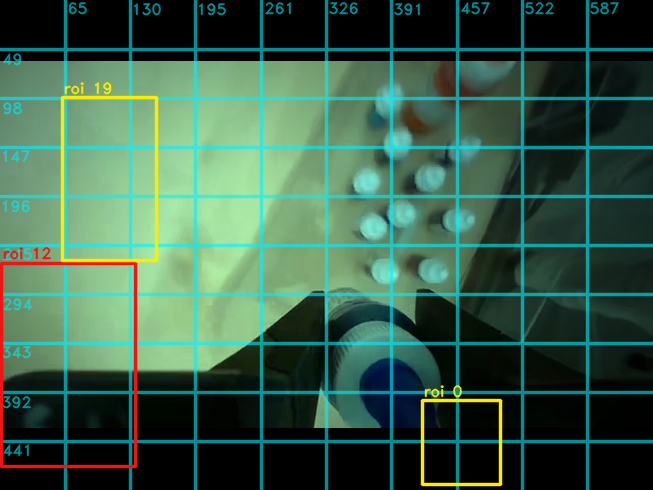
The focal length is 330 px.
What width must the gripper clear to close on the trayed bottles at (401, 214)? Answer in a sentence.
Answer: That'd be about 0.022 m.
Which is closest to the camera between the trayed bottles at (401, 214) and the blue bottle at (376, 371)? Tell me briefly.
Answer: Closer: the blue bottle
